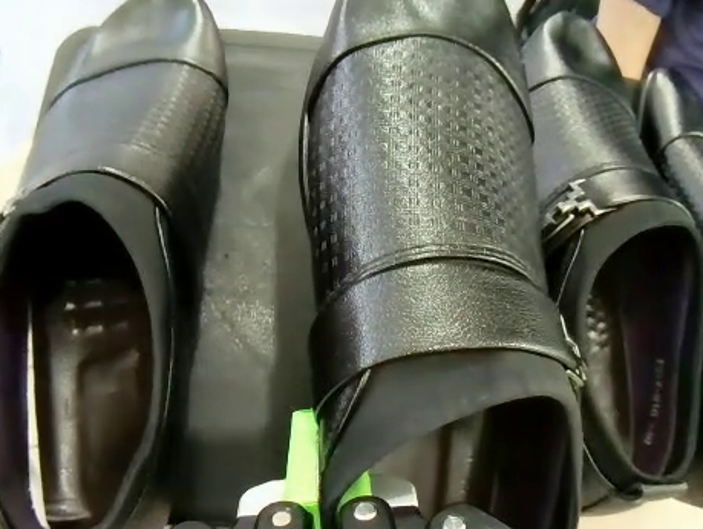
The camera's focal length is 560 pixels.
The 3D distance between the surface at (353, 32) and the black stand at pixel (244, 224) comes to 12.8 centimeters.
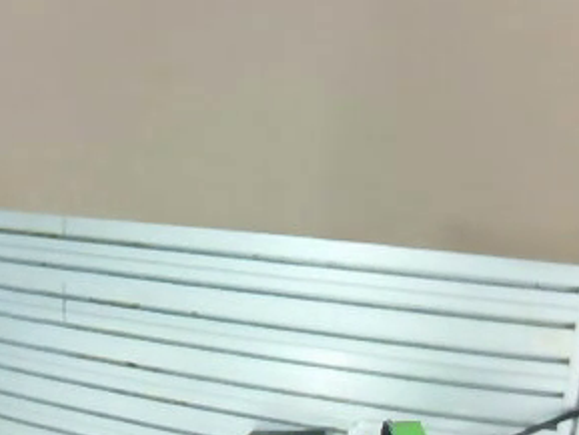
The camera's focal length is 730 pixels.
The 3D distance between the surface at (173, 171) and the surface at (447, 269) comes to 24.3 centimeters.
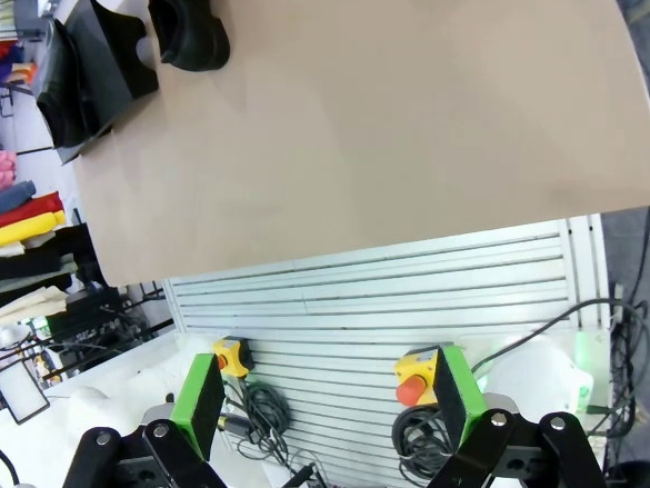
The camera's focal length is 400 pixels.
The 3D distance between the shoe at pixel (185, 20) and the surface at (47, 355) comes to 329.3 centimeters.
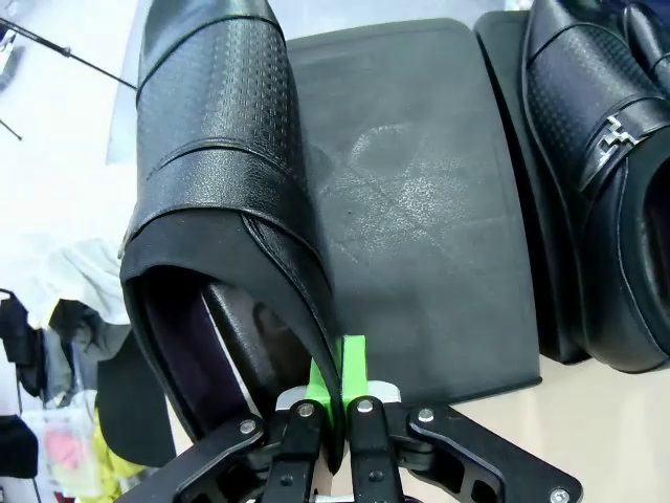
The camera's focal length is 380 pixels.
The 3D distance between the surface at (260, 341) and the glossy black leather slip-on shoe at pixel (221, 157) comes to 7.0 centimeters.
